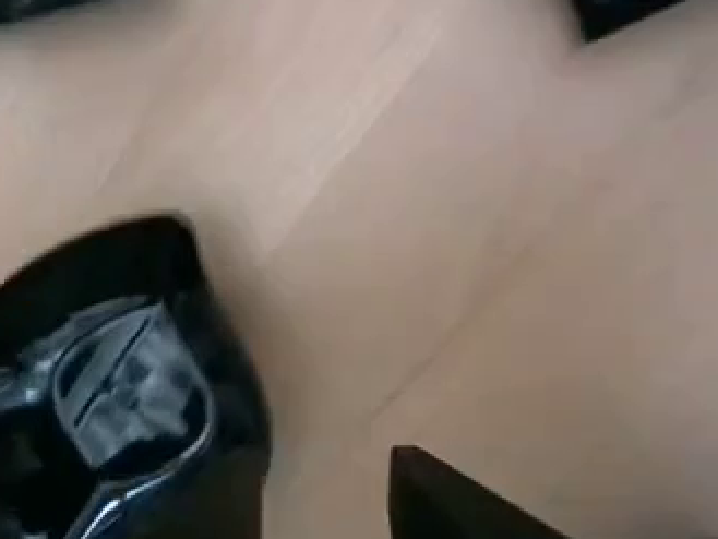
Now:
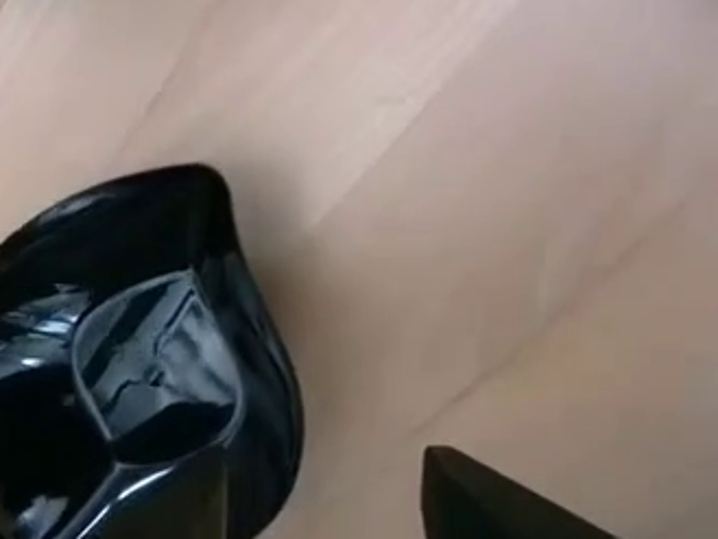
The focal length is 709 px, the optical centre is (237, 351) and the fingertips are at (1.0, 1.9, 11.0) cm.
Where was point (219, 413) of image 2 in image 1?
[192, 429]
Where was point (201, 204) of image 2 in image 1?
[171, 246]
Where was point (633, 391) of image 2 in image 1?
[531, 379]
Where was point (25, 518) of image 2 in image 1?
[24, 538]
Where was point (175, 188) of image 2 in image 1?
[147, 234]
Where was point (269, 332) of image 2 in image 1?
[237, 353]
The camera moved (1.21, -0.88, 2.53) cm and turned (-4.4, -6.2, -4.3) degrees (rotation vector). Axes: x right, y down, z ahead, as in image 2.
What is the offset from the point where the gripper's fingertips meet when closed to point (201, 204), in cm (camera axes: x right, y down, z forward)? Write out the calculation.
Match in image 1: (171, 246)
Lens distortion: small
Corrected for the turn = (171, 246) rotated by (4.4, 6.2, 4.3) degrees = (258, 188)
Disparity in x = 258 - 201 = 57 px
Pixels from centre = 258 - 237 = 21 px
Depth = (focal length * move right - pixels from centre * move ahead) / disparity = (709 * 1.21 - 21 * 2.53) / 57 = (857.89 - 53.13) / 57 = 804.76 / 57 = 14.1 cm
Right of the camera = (x - centre x) * depth / focal length = (201 - 237) * 14.1 / 709 = -0.7 cm
Down from the camera = (y - centre y) * depth / focal length = (204 - 351) * 14.1 / 709 = -2.9 cm
From the fingertips = (right, down, depth) - fingertips = (-0.7, -2.9, 14.1) - (1.0, 1.9, 11.0) = (-1.7, -4.8, 3.1) cm
Between the fingers? no
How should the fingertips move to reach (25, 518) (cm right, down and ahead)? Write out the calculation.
Match in image 1: (24, 538)
Lens distortion: small
Corrected for the turn = (24, 538) rotated by (4.4, 6.2, 4.3) degrees = (97, 464)
Disparity in x = 97 - 25 = 72 px
Pixels from centre = 97 - 237 = -140 px
Depth = (focal length * move right - pixels from centre * move ahead) / disparity = (709 * 1.21 - (-140) * 2.53) / 72 = (857.89 - (-354.2)) / 72 = 1212.09 / 72 = 16.8 cm
Right of the camera = (x - centre x) * depth / focal length = (25 - 237) * 16.8 / 709 = -5.0 cm
Down from the camera = (y - centre y) * depth / focal length = (518 - 351) * 16.8 / 709 = 4.0 cm
From the fingertips = (right, down, depth) - fingertips = (-5.0, 4.0, 16.8) - (1.0, 1.9, 11.0) = (-6.0, 2.1, 5.8) cm
Between the fingers? no
